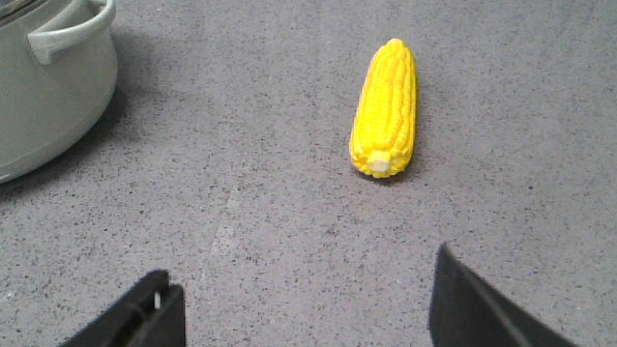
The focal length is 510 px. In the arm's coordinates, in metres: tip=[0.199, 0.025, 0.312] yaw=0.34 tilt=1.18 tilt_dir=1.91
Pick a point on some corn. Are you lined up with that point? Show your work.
Corn: at (382, 141)
Going straight down, the gripper lands: below the picture
Gap right in the picture ≈ 0.060 m
Gap up in the picture ≈ 0.231 m
Picture right, in the arm's axes = (cos(yaw), sin(yaw)) = (cos(0.34), sin(0.34)) = (0.943, 0.333)
Picture up, in the arm's axes = (-sin(yaw), cos(yaw)) = (-0.333, 0.943)
Move = gap right · picture right + gap up · picture up = 0.060 · (0.943, 0.333) + 0.231 · (-0.333, 0.943) = (-0.020, 0.238) m
New position = tip + move = (0.199, 0.025) + (-0.020, 0.238) = (0.179, 0.263) m
Distance to move = √((-0.020)² + 0.238²) = 0.239 m
Lined up (within 0.02 m)? 0.239 ≥ 0.02, so no
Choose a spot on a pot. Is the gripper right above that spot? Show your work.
Pot: at (41, 55)
Going straight down, the gripper lands: below the picture
Gap right in the picture ≈ -0.177 m
Gap up in the picture ≈ 0.245 m
Picture right, in the arm's axes = (cos(yaw), sin(yaw)) = (cos(0.34), sin(0.34)) = (0.943, 0.333)
Picture up, in the arm's axes = (-sin(yaw), cos(yaw)) = (-0.333, 0.943)
Move = gap right · picture right + gap up · picture up = -0.177 · (0.943, 0.333) + 0.245 · (-0.333, 0.943) = (-0.248, 0.172) m
New position = tip + move = (0.199, 0.025) + (-0.248, 0.172) = (-0.049, 0.197) m
Distance to move = √((-0.248)² + 0.172²) = 0.302 m
Lined up (within 0.02 m)? 0.302 ≥ 0.02, so no
